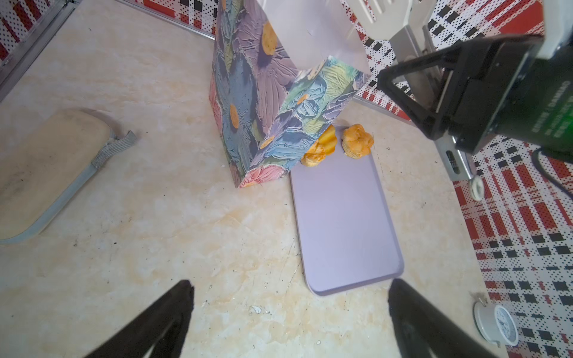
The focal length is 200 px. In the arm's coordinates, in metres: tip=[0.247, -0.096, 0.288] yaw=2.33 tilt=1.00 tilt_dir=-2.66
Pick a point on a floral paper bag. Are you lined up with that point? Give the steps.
Floral paper bag: at (248, 102)
Spot straight below the gripper: (222, 290)
Error right in the image ≈ -0.016 m (as if seen from straight overhead; perspective puts the point's pixel right of the landing spot)
Error up in the image ≈ 0.200 m
Image right, in the arm's axes = (cos(yaw), sin(yaw)) = (cos(2.33), sin(2.33)) = (-0.688, 0.725)
Image up, in the arm's axes = (-sin(yaw), cos(yaw)) = (-0.725, -0.688)
Move = error right * image right + error up * image up = -0.016 * (-0.688, 0.725) + 0.200 * (-0.725, -0.688) = (-0.134, -0.149) m
New position = tip + move = (0.247, -0.096) + (-0.134, -0.149) = (0.113, -0.245) m
Length of the move = sqrt((-0.134)^2 + (-0.149)^2) = 0.200 m
Lined up (within 0.02 m)? 0.200 >= 0.02, so no
